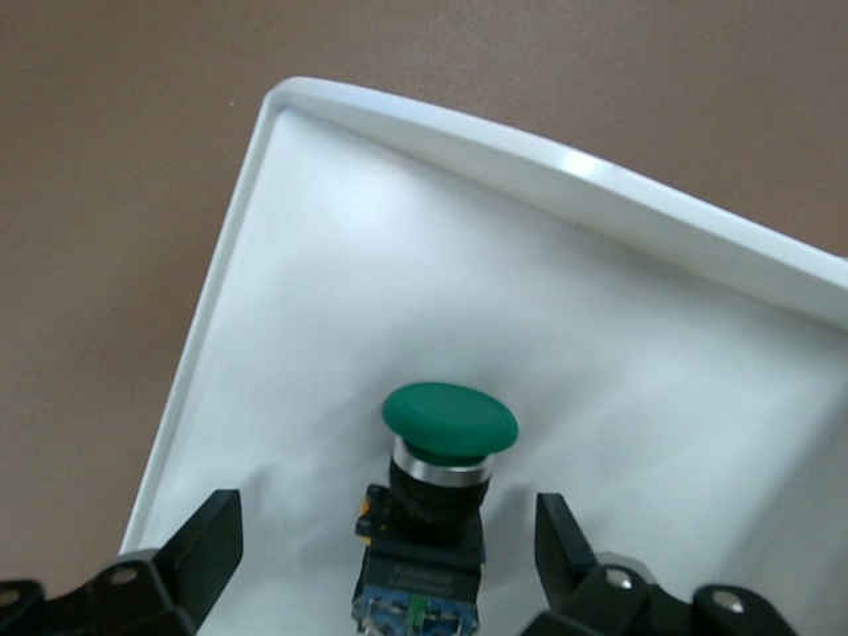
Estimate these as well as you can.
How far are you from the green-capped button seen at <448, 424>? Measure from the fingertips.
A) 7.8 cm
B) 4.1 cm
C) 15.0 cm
B) 4.1 cm
